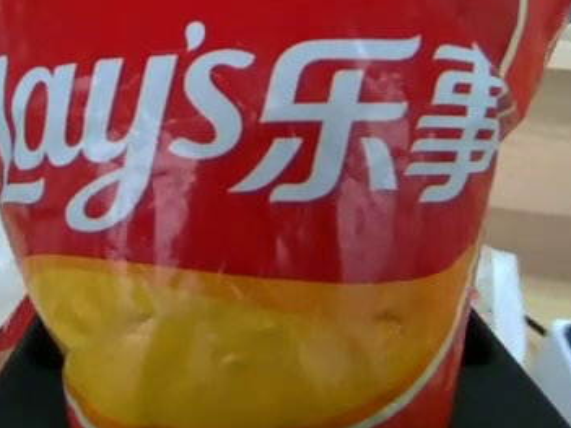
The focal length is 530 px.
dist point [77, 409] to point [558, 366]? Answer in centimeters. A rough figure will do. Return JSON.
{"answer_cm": 27}
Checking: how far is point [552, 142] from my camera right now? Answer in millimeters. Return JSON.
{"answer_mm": 551}
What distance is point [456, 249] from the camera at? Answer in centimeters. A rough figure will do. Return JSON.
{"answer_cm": 7}
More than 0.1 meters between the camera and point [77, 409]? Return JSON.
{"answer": false}
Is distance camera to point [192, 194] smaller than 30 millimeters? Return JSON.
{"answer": false}
